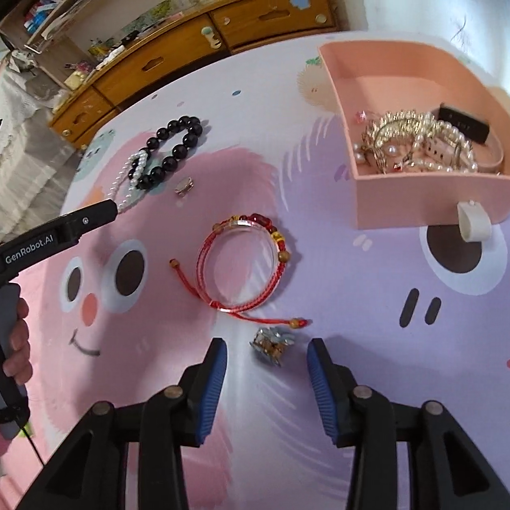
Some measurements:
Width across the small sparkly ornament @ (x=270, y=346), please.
1.9 cm.

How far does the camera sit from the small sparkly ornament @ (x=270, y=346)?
13.4 cm.

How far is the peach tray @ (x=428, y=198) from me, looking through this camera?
10.0 cm.

